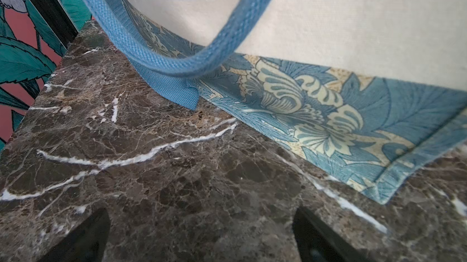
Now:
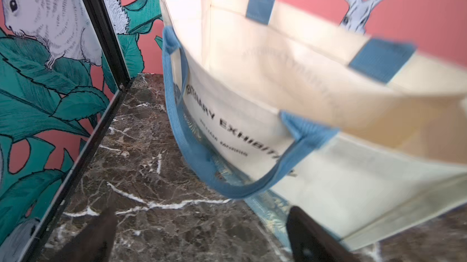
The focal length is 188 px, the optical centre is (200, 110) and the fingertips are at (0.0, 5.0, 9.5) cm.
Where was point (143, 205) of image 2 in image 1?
[91, 167]
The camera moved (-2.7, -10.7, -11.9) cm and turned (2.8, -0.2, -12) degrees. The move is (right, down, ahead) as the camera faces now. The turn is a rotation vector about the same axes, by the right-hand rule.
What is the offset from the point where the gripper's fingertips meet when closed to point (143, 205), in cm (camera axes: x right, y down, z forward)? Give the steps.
Same point in image 1: (91, 167)
Lens distortion: small
With the camera's turn undone = (91, 167) rotated by (-2.8, 0.2, 12) degrees = (80, 153)
Parallax in x = 80 - 143 = -63 px
Pixels from centre = 80 - 200 = -120 px
Depth = (focal length * move right - pixels from centre * move ahead) / parallax = (188 * (-2.7) - (-120) * (-11.9)) / (-63) = (-507.6 - 1428) / (-63) = -1935.6 / (-63) = 30.7 cm
Right of the camera: about -9.4 cm
Down from the camera: about 14.6 cm
Offset = (right, down, depth) - fingertips = (-9.4, 14.6, 30.7) - (0.0, 5.0, 9.5) = (-9.4, 9.6, 21.2) cm
Between the fingers? no
